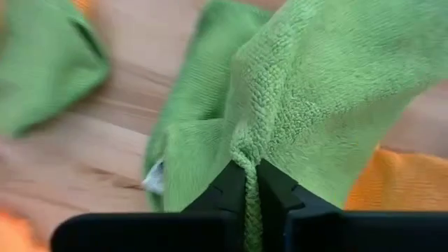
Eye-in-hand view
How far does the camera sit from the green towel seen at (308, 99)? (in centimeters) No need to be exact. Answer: 12 centimeters.
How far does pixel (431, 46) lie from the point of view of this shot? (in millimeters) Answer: 141 millimeters.
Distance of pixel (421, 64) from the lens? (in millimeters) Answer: 141 millimeters.
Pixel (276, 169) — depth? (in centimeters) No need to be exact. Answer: 9 centimeters.
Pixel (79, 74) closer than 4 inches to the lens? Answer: No.
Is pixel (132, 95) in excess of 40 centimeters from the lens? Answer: No.
